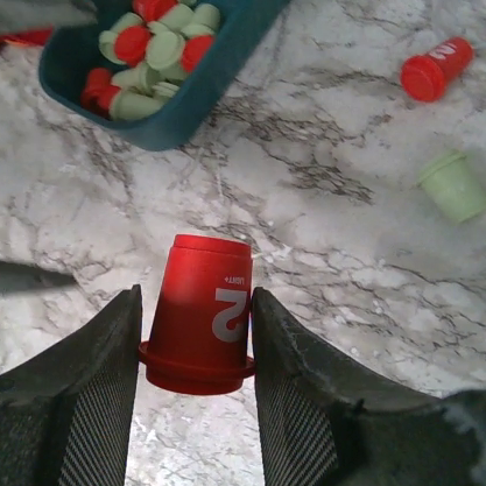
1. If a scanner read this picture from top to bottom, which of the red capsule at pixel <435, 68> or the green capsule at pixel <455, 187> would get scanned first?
the red capsule
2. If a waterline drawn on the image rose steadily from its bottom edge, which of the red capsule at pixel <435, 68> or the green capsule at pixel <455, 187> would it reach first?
the green capsule
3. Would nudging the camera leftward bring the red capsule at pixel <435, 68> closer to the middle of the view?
no
